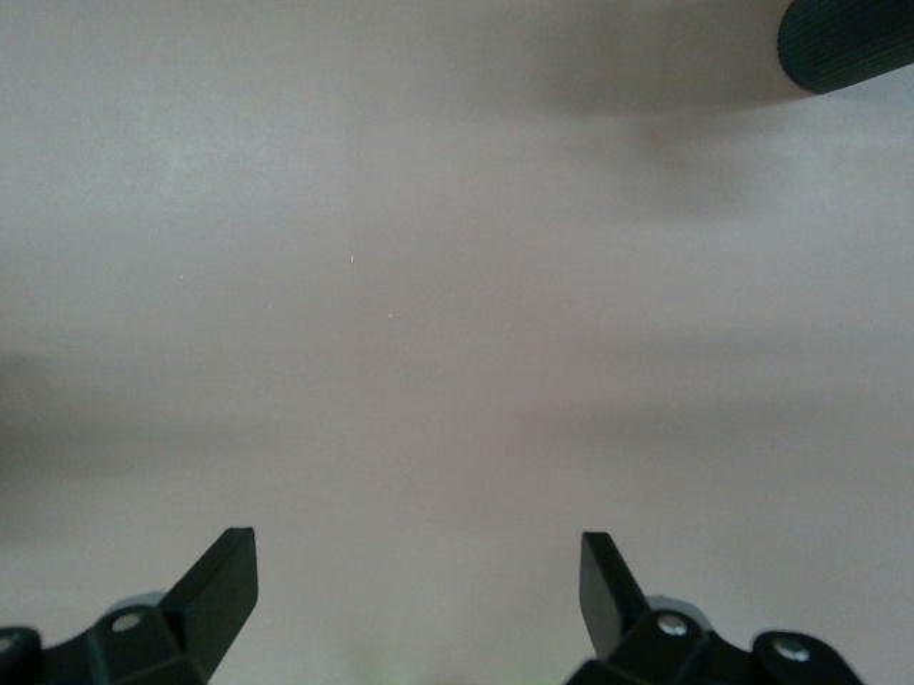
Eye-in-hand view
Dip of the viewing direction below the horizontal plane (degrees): 78 deg
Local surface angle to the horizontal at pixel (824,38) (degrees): 83 deg
